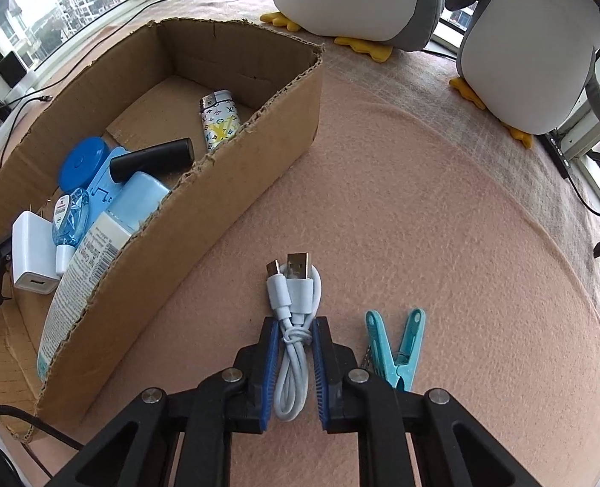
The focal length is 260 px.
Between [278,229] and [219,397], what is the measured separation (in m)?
0.10

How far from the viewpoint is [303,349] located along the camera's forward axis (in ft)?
0.37

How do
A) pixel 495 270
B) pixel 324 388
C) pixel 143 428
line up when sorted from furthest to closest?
pixel 495 270 > pixel 324 388 > pixel 143 428

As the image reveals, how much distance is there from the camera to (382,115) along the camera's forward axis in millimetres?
181

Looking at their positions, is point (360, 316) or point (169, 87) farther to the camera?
point (169, 87)

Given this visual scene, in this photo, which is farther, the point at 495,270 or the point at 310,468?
the point at 495,270

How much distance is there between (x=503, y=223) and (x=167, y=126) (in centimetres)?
27.7

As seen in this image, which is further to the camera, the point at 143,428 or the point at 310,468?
the point at 310,468

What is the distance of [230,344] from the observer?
132mm

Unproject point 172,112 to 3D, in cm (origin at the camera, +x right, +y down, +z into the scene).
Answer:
(-10.9, -11.3, 18.3)

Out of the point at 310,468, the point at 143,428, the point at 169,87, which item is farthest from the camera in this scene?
the point at 169,87

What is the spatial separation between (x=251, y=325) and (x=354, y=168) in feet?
0.39

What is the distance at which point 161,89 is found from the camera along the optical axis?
0.634 ft

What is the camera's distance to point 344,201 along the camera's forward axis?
0.16m

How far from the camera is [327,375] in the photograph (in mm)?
80

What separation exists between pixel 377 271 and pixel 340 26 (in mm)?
241

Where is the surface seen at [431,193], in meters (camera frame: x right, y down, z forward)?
(0.090, -0.035, 0.161)

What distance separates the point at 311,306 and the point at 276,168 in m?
0.08

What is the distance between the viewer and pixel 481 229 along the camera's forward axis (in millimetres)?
154

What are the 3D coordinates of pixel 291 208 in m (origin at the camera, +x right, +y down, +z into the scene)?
(-0.005, -0.021, 0.156)

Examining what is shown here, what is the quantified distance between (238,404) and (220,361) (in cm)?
6.8

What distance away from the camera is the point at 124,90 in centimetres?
17.0

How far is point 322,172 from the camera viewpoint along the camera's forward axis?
0.16m
